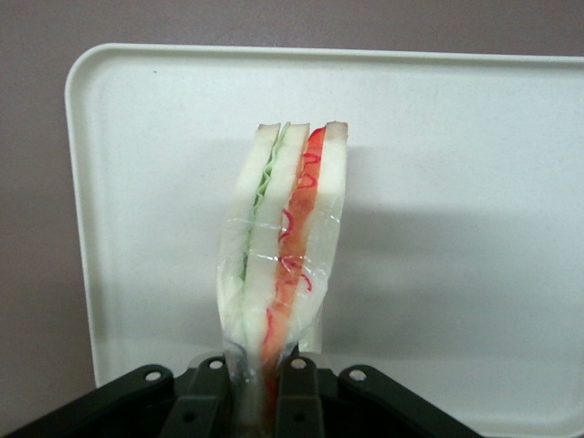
Question: camera to the spot at pixel x=489, y=243 distance pls
Round it.
Answer: about 9 inches

Question: Please verify whether the lens is less than 23 inches from the spot at pixel x=427, y=191. (yes/no)
Answer: yes

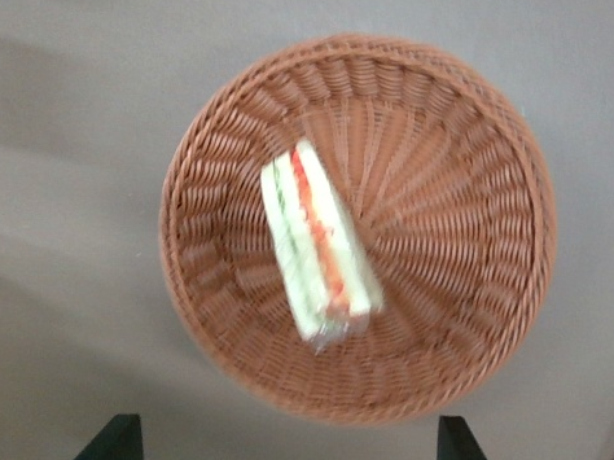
Question: camera to the spot at pixel x=123, y=328 distance pls
Round it.
Answer: about 18 inches

Question: Please verify whether the lens is less than 20 inches from the spot at pixel x=428, y=372. (yes/no)
Answer: yes

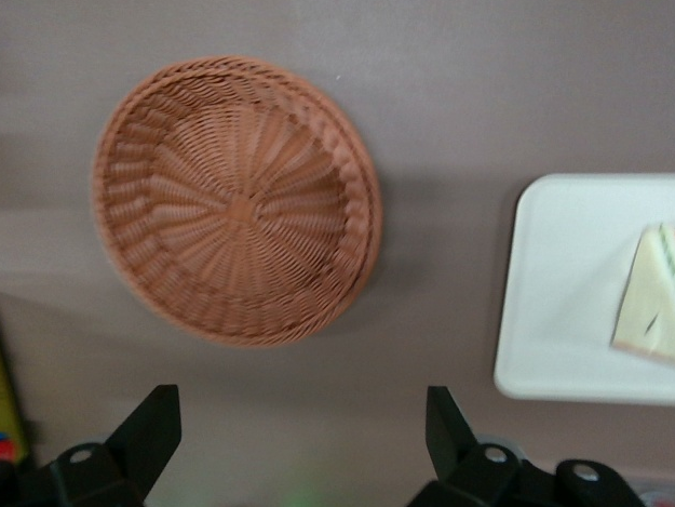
Question: camera to the spot at pixel x=131, y=231 distance pls
Round it.
Answer: about 18 inches

Question: Please verify whether the lens is less than 20 inches from the spot at pixel x=386, y=148. (yes/no)
Answer: yes

